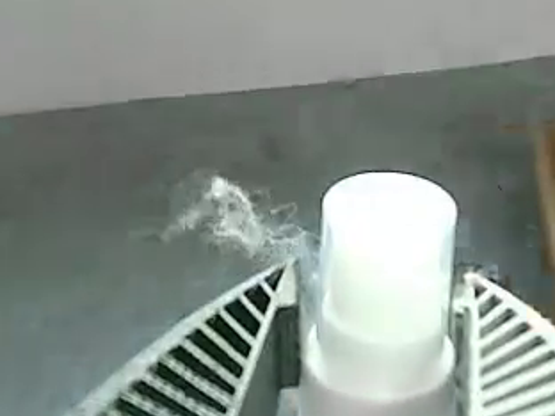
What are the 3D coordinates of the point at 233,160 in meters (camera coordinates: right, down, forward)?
(-0.027, -0.029, 0.500)

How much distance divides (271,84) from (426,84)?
10.9cm

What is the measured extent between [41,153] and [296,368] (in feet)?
1.466

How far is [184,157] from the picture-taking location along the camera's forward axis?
20.07 inches

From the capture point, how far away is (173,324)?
1.389ft

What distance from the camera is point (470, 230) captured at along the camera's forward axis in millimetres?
426

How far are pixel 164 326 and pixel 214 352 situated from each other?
0.319 metres

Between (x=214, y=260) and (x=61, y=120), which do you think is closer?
(x=214, y=260)

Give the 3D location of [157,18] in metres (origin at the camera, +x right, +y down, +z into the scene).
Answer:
(-0.080, -0.126, 0.533)

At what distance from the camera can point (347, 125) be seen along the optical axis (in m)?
0.501

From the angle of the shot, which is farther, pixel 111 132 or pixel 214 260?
pixel 111 132

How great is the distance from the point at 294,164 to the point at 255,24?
110 millimetres

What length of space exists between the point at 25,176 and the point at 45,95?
83 mm

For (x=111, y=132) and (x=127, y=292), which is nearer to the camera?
(x=127, y=292)

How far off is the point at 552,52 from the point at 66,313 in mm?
340

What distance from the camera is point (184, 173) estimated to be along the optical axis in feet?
1.639

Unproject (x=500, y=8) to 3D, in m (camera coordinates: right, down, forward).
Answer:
(0.147, -0.132, 0.516)

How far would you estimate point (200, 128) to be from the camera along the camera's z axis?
52.6 centimetres

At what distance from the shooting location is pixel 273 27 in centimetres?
53.4

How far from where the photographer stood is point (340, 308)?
11.4 centimetres

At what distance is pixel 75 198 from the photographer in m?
0.504
